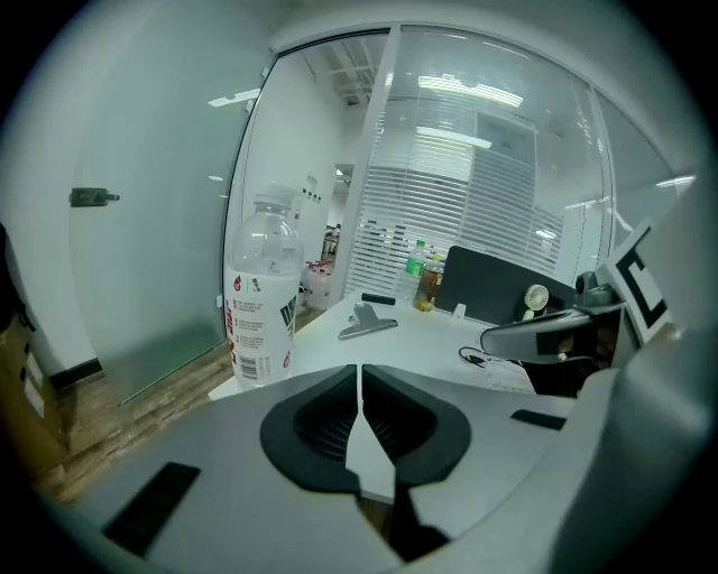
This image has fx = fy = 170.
Check whether the distance from the camera to the spot at pixel <320, 240> is below 390 centimetres.
Answer: Yes
Which is further off, the spot at pixel <373, 441> or the spot at pixel <217, 350>?
Answer: spot at pixel <217, 350>
What's the depth of the spot at pixel <296, 390> in this frame in cm? Digits only.
Answer: 7.1
Depth reading at the spot at pixel <422, 312> in cm? Digits only.
Answer: 57.1
Checking: how far is the spot at pixel <405, 159> from my camera right now in cm? Digits only.
Answer: 59.3
Range to the spot at pixel <282, 361> in cm? Digits only.
Answer: 14.0
